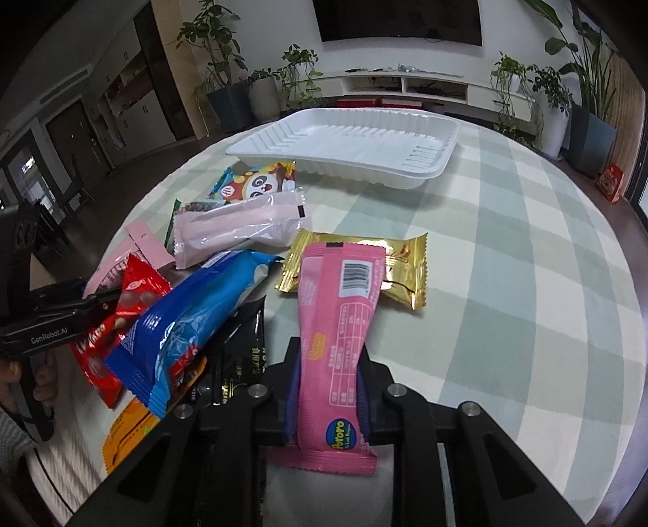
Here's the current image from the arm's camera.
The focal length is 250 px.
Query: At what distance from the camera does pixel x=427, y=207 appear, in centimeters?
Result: 19.7
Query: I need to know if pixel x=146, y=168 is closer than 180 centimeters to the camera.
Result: no
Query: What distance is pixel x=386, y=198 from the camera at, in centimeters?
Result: 21.2
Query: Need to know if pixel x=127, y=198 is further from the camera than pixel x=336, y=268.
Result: yes
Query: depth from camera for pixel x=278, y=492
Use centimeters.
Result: 8.7
